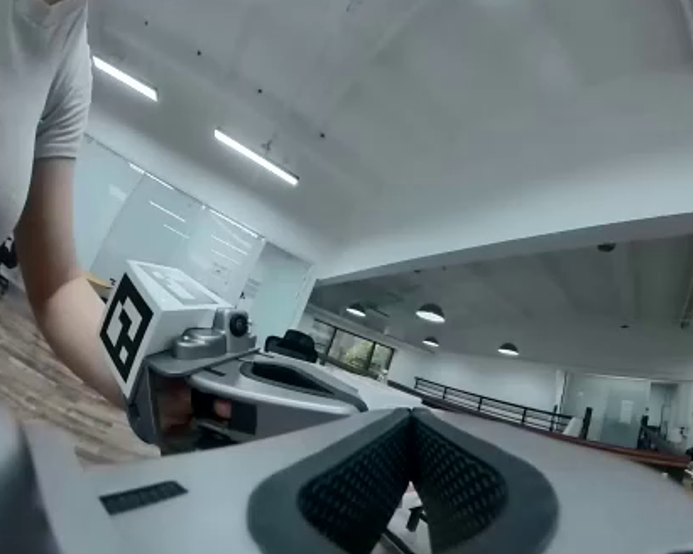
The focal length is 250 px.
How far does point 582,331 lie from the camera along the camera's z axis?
4.273m

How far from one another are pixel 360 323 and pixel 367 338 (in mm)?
441

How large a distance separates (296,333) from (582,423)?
6559 mm

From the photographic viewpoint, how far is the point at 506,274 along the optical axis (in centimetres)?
435.3

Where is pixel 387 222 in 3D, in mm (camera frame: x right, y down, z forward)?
(536, -743, 3369)

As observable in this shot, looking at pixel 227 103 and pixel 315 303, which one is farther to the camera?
pixel 315 303

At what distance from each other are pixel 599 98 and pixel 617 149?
25.71 inches

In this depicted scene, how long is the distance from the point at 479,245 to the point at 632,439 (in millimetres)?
6699

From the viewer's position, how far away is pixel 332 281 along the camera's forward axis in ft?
14.239

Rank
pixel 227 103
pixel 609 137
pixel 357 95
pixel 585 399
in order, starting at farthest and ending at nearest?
pixel 585 399 → pixel 227 103 → pixel 357 95 → pixel 609 137

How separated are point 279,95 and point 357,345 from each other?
5647 millimetres

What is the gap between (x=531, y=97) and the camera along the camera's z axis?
1756 millimetres

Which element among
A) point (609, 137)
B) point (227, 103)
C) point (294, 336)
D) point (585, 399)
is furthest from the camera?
point (585, 399)

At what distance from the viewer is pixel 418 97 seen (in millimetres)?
2445

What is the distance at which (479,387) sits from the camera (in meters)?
6.004

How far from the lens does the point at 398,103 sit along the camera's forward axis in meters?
2.633

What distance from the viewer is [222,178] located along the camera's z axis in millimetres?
4075

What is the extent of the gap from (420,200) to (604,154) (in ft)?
6.540

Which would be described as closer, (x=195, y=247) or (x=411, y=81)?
(x=411, y=81)

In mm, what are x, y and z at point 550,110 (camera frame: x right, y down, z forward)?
(1654, -1518, 1535)

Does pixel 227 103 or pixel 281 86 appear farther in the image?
pixel 227 103

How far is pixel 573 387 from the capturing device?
4530 millimetres

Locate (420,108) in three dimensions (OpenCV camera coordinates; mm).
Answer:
(742, -1947, 2558)
